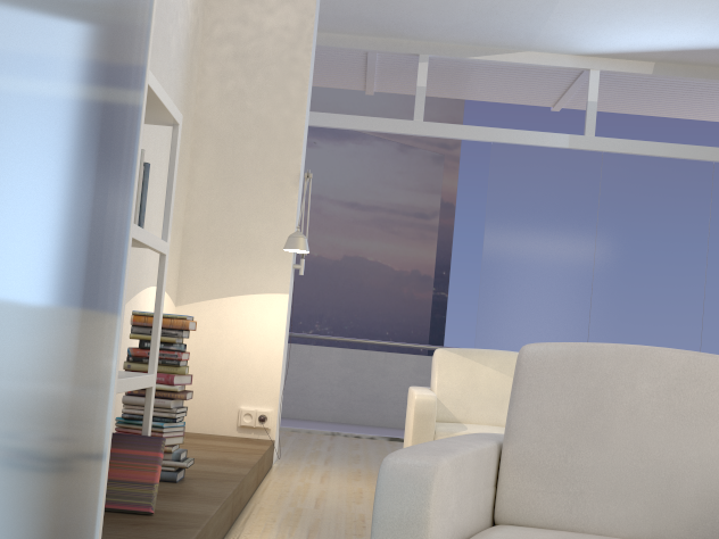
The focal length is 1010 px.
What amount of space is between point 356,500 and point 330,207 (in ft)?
32.2

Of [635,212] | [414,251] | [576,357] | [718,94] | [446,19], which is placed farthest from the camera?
[414,251]

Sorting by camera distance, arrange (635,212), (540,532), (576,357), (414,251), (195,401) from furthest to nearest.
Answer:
(414,251)
(635,212)
(195,401)
(576,357)
(540,532)

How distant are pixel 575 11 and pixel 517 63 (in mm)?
1163

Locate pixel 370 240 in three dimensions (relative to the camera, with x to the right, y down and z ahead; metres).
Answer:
(0.16, -0.44, 15.25)

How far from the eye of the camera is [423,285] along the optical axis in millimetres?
15966

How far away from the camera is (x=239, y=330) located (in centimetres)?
636

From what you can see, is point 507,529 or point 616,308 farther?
point 616,308

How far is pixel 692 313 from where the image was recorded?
354 inches

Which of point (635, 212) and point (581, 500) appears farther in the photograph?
point (635, 212)

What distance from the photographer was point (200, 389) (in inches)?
249

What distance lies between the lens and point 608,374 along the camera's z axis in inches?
102

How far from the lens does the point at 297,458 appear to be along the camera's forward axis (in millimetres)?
6839

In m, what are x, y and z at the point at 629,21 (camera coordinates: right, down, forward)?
(2.15, -1.98, 8.14)

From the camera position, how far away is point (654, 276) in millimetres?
9024

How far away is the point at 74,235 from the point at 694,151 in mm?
8304

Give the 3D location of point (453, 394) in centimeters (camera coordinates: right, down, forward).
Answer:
(59, 78, 634)

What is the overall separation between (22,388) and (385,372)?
28.6ft

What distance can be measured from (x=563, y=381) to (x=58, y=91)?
1.60m

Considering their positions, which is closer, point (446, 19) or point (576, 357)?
point (576, 357)

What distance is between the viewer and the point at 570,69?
931cm

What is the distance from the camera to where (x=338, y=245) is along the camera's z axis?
48.7ft

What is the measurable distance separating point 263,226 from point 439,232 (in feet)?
34.7
